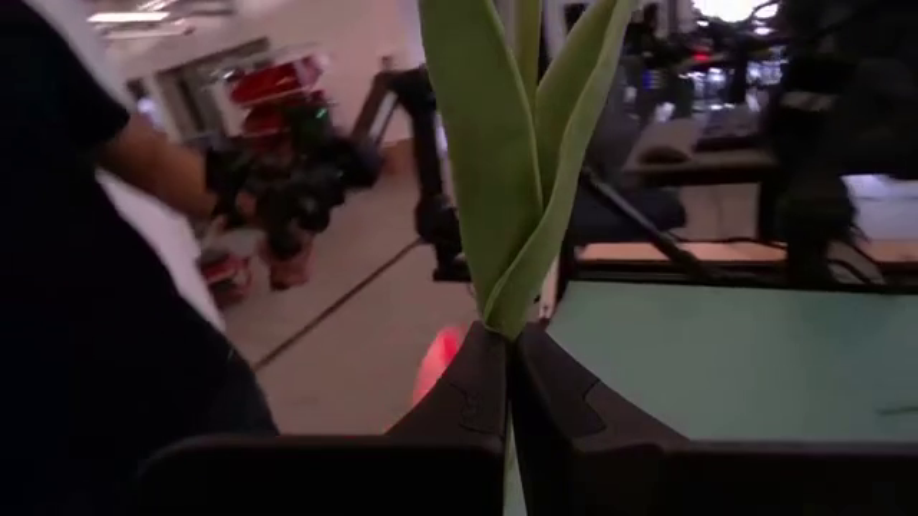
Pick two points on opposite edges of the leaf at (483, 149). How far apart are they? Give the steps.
Physical span ≈ 1.8 cm
Edges: (451, 156), (534, 140)
Span in pixels = √((534 − 451)² + (156 − 140)²) = 85 px
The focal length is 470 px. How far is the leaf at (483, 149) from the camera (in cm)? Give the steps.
Depth = focal length × physical span / span in pixels = 470 × 1.8 / 85 = 10.0 cm
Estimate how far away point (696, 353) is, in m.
0.607
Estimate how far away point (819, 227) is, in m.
0.639
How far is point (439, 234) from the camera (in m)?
0.922
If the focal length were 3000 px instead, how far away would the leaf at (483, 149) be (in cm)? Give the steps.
Depth = focal length × physical span / span in pixels = 3000 × 1.8 / 85 = 63.5 cm
